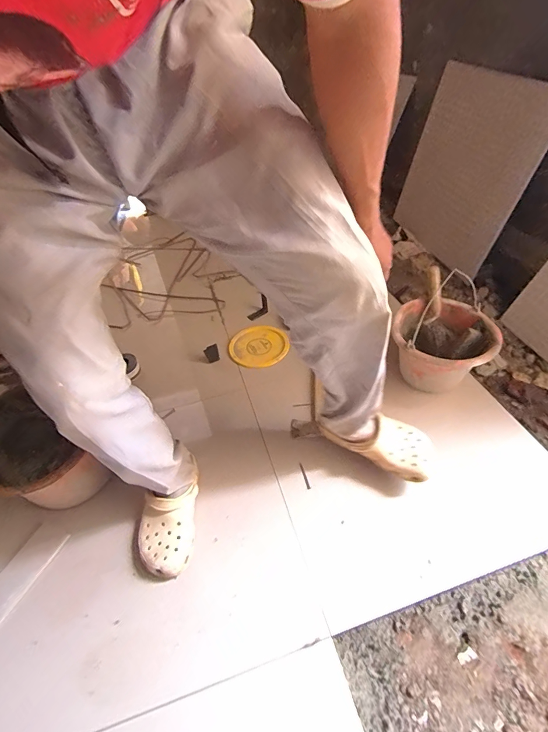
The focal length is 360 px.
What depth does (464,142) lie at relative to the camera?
4.169 feet

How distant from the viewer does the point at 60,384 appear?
0.413 meters

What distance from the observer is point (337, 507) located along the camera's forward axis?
0.753 meters

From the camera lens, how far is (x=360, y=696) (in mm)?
557

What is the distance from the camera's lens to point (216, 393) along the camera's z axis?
1014 mm

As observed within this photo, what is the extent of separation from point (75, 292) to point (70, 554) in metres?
0.591

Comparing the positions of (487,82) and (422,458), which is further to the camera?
(487,82)

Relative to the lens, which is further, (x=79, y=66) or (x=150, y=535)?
(x=150, y=535)

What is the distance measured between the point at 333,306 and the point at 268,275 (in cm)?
9.4

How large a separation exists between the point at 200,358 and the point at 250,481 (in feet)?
1.421

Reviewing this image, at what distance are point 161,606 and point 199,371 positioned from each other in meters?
0.584

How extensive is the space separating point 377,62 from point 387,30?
0.070 feet

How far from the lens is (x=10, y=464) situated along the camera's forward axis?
27.39 inches

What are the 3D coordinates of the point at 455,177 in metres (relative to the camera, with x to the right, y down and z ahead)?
(0.662, -0.687, 1.324)

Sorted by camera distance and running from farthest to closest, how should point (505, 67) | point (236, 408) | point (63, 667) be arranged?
point (505, 67) → point (236, 408) → point (63, 667)

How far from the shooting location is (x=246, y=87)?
0.371 meters

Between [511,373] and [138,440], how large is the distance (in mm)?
1003

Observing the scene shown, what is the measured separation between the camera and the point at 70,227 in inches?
15.72

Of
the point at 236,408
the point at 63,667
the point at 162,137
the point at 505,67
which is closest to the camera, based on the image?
the point at 162,137

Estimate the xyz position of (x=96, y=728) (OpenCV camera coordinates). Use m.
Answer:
(-0.254, 0.518, 0.518)

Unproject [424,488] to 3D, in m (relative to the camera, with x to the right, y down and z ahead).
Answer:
(0.325, 0.265, 0.782)

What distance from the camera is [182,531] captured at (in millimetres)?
707

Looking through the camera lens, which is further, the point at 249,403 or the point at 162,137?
the point at 249,403
